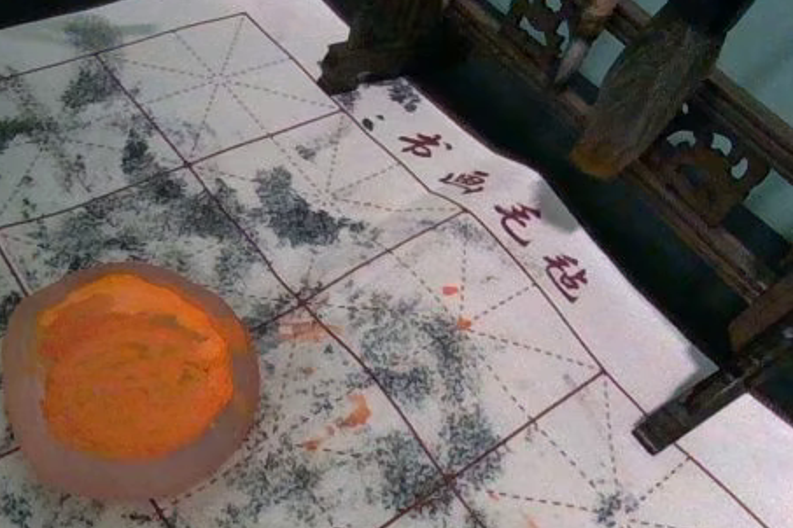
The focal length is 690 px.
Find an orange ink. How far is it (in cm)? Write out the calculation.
Position in the image: (135, 359)
Endpoints: (46, 374), (229, 358)
Apparent size = √((229 - 46)² + (374 - 358)²) = 184 px
Physical size ≈ 6.8 cm
Distance = focal length · physical size / apparent size = 690 · 6.8 / 184 = 25.5 cm
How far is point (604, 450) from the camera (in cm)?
28.5
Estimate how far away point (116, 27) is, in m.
0.390
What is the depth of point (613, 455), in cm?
28.4
